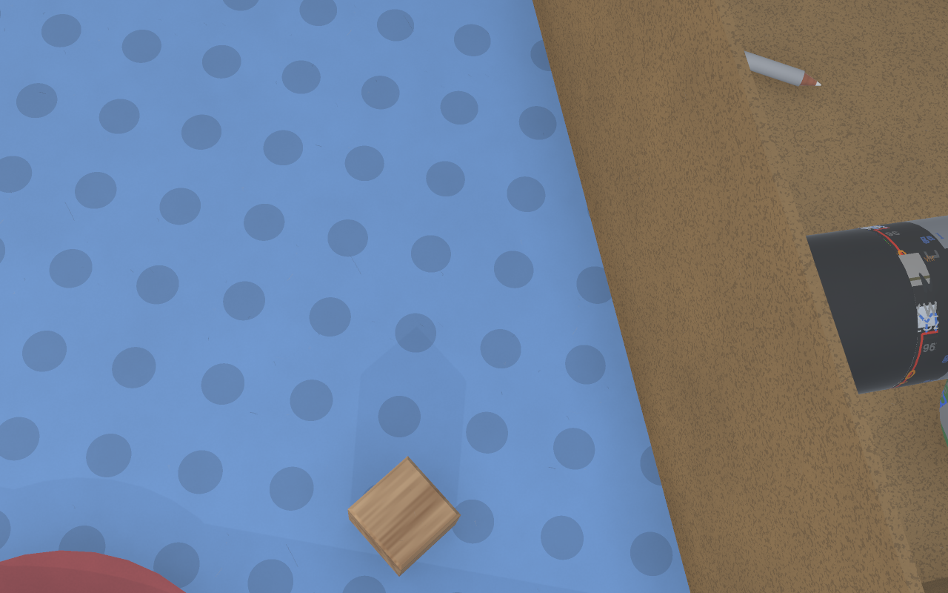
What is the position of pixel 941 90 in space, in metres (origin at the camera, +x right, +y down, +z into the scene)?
(0.282, -0.124, 0.645)

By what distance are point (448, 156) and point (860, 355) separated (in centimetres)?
25.3

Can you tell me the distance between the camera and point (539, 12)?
631 mm

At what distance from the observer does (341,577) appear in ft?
1.712

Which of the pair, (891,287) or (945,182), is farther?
(945,182)

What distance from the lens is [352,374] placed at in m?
0.556

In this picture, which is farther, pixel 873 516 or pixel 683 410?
pixel 683 410

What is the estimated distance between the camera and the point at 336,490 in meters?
0.535

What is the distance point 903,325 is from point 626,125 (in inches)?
6.09

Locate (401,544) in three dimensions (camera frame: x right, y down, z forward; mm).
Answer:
(-34, 114, 493)

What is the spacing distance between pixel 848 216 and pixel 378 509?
0.317m

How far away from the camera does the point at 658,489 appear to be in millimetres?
551

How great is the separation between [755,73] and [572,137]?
0.405 feet

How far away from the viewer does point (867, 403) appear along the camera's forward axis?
57.4 cm

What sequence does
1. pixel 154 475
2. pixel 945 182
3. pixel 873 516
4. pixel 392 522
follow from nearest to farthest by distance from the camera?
pixel 873 516, pixel 392 522, pixel 154 475, pixel 945 182

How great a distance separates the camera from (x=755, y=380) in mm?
411

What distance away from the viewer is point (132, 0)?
0.617m

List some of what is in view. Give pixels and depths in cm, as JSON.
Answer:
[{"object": "cube", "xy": [403, 516], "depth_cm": 49.7}]
